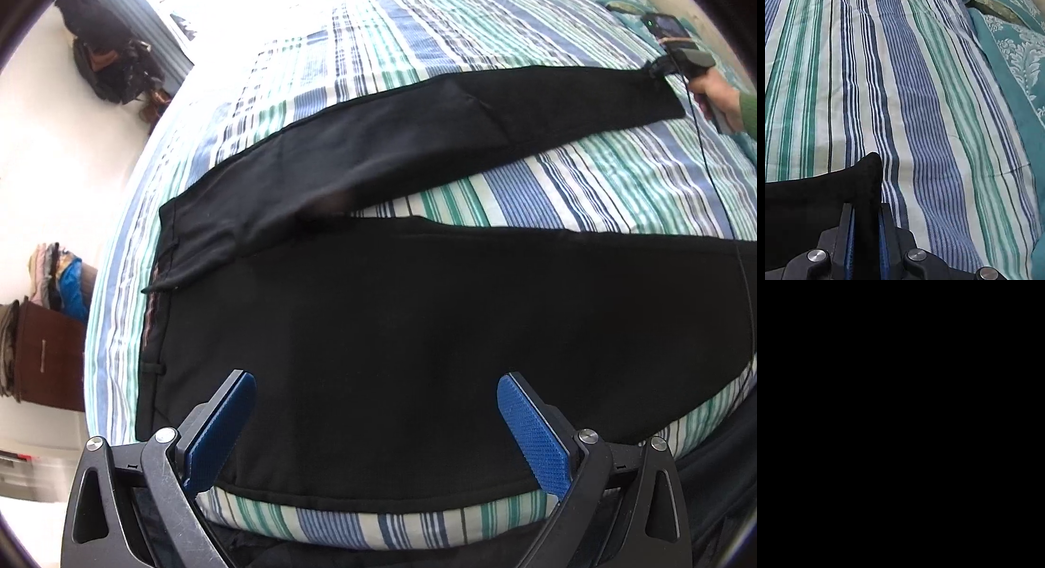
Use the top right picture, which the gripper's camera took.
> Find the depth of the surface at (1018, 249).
Approximately 21.4 cm.
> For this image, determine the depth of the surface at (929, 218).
19.3 cm from the camera.
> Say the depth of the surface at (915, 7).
Approximately 38.5 cm.
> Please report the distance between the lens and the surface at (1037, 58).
Roughly 34.8 cm.
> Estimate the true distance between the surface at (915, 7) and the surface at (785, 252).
Estimated: 42.5 cm.
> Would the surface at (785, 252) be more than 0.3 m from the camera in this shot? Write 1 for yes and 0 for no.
0
